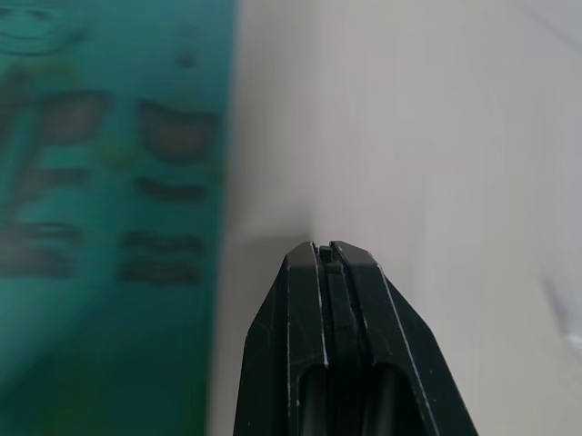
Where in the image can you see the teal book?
(101, 201)

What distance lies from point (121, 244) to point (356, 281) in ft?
0.191

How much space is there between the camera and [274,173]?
10.7cm

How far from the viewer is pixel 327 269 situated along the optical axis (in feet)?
0.243

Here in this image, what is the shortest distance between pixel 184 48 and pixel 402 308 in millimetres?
97

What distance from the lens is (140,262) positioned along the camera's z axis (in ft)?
0.287

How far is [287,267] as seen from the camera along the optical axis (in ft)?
0.242

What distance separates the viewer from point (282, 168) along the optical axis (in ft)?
0.356

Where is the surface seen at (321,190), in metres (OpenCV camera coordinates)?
(0.011, -0.008, 0.113)

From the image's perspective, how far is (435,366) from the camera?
0.057m

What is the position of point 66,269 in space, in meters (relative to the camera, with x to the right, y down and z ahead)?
(-0.053, 0.014, 0.085)

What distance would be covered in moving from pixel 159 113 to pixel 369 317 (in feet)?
0.261

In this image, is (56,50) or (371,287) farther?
(56,50)

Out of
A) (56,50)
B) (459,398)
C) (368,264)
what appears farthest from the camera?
(56,50)

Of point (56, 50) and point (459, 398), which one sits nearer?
point (459, 398)

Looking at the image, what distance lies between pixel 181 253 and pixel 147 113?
42 mm

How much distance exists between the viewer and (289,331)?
0.061 metres

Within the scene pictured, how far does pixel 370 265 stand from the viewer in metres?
0.073
